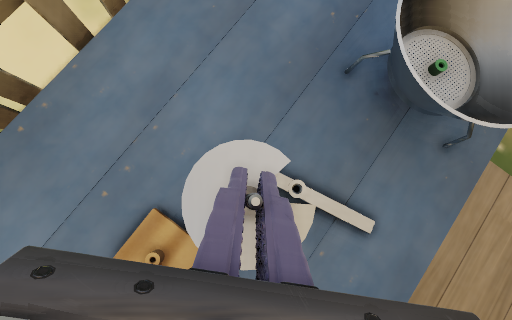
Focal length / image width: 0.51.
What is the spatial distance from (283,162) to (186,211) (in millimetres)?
99

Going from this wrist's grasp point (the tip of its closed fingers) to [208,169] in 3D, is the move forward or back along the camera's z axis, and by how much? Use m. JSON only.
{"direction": "forward", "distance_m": 0.034}

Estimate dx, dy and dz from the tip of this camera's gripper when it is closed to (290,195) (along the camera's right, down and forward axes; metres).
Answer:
(0.052, 0.032, 0.174)

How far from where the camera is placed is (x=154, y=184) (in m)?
0.38

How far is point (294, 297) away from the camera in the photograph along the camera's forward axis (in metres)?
0.07

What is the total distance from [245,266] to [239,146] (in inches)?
4.13

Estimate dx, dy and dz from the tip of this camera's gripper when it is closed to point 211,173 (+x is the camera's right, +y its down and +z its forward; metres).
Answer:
(-0.037, -0.006, 0.034)

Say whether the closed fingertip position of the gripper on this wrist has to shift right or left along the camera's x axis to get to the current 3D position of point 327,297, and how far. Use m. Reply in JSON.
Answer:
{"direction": "right", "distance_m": 0.023}

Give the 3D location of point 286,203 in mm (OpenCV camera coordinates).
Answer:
(17, 25, 154)

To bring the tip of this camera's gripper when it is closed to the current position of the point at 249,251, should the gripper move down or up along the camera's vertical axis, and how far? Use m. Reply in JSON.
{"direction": "down", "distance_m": 0.058}

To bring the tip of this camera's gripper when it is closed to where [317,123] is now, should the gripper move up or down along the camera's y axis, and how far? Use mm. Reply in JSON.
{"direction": "up", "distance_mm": 74}

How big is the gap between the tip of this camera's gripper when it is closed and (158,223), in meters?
0.21

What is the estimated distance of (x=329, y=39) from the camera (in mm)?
432

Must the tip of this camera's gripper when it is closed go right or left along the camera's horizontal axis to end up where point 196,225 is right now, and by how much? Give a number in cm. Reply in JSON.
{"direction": "left", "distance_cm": 4.7}

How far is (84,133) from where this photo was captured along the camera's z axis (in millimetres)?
380

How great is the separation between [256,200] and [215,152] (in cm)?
11.6

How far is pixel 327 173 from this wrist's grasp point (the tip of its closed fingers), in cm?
22.1

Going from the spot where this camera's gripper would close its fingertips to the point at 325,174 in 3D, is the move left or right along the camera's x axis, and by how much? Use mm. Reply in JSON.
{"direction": "right", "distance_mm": 106}

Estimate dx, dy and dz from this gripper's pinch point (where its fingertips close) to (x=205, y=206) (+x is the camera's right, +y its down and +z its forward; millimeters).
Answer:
(-41, 22, 25)

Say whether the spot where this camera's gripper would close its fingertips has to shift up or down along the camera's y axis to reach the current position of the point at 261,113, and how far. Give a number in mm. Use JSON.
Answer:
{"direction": "up", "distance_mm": 88}
